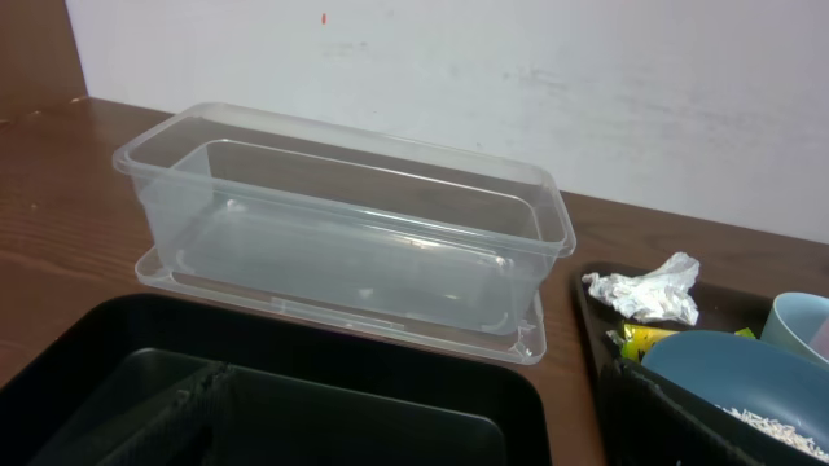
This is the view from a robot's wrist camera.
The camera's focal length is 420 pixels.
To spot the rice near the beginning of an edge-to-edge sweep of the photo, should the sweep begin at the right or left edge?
right
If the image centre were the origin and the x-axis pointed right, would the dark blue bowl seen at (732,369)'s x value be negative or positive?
positive
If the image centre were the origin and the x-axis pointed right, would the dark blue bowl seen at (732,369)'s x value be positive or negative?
positive
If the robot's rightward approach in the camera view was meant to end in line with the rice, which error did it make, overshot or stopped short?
stopped short
